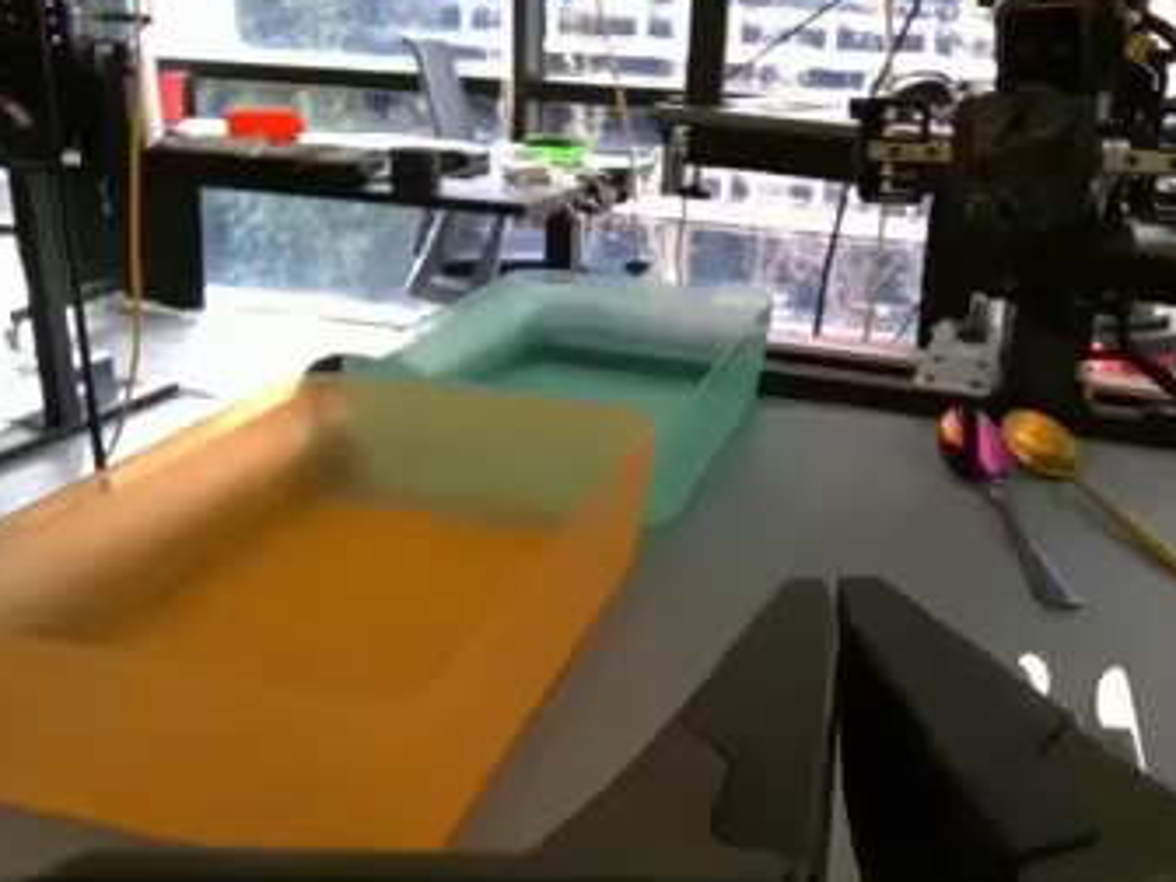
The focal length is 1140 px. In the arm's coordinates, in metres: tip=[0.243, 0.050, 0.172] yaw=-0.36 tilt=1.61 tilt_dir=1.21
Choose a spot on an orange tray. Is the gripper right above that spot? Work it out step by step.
Orange tray: at (232, 694)
Where the gripper would land: below the picture
Gap right in the picture ≈ -0.134 m
Gap up in the picture ≈ 0.173 m
Picture right, in the arm's axes = (cos(yaw), sin(yaw)) = (cos(-0.36), sin(-0.36)) = (0.936, -0.352)
Picture up, in the arm's axes = (-sin(yaw), cos(yaw)) = (0.352, 0.936)
Move = gap right * picture right + gap up * picture up = -0.134 * (0.936, -0.352) + 0.173 * (0.352, 0.936) = (-0.065, 0.209) m
Target = tip + move = (0.243, 0.050) + (-0.065, 0.209) = (0.178, 0.259) m
Length of the move = sqrt((-0.065)^2 + 0.209^2) = 0.219 m
Lined up (within 0.02 m)? 0.219 >= 0.02, so no
